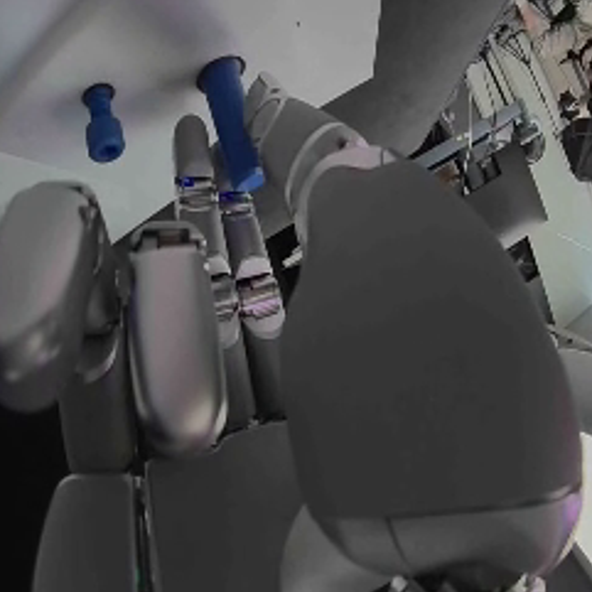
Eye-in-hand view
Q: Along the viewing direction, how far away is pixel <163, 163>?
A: About 177 millimetres.
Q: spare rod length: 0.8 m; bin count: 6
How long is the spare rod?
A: 0.8 m
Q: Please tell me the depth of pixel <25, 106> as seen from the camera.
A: Maybe 84 millimetres.
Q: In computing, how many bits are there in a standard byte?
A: Eight
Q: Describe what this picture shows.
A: A grey robotic hand reaches toward a pale surface with two blue pegs on it, with a cluttered room in the background.
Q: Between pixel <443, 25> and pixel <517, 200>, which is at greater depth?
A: Pixel <517, 200> sits farther back.
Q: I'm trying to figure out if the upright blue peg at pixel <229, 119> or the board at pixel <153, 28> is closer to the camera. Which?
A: Pretty sure it's the board.
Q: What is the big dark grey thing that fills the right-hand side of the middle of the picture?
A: Part of the robot hand, near its thumb
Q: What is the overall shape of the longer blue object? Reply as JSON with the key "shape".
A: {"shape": "cylinder"}
